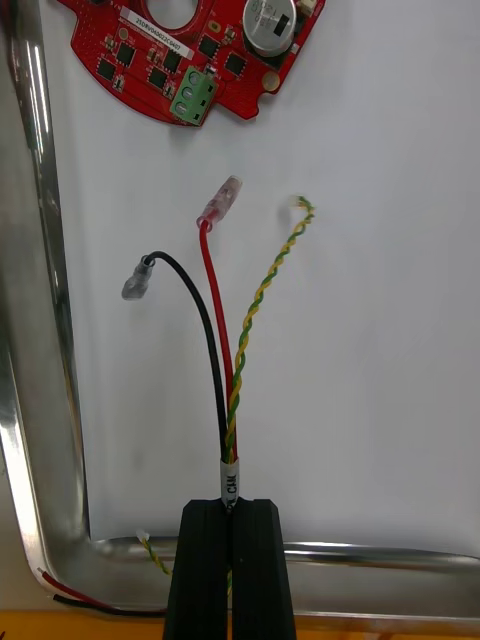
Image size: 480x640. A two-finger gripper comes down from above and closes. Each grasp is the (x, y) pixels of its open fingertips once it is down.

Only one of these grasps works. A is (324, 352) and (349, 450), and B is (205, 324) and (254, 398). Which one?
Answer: B

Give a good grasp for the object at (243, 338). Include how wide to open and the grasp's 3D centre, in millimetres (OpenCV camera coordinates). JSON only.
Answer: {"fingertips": [[187, 359], [257, 337]], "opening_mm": 29, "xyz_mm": [-4, 11, 153]}

